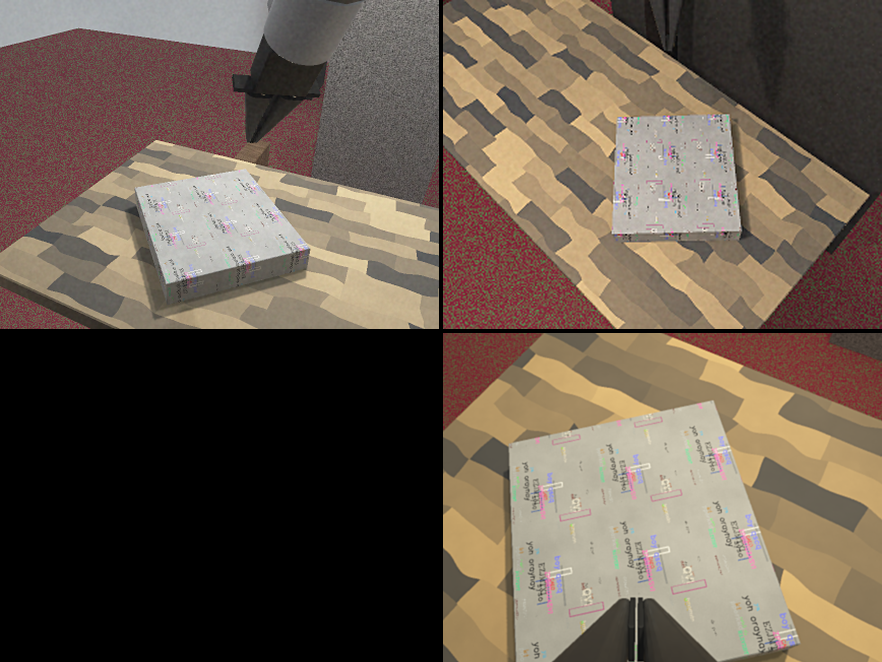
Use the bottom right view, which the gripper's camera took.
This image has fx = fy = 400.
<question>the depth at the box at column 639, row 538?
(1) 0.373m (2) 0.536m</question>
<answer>1</answer>
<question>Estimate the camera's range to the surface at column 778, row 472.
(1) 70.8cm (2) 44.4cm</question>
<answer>2</answer>
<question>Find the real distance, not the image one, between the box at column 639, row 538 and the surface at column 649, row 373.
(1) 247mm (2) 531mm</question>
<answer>1</answer>
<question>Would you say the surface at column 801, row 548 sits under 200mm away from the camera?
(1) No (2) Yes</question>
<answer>1</answer>
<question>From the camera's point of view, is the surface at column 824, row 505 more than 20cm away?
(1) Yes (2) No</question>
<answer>1</answer>
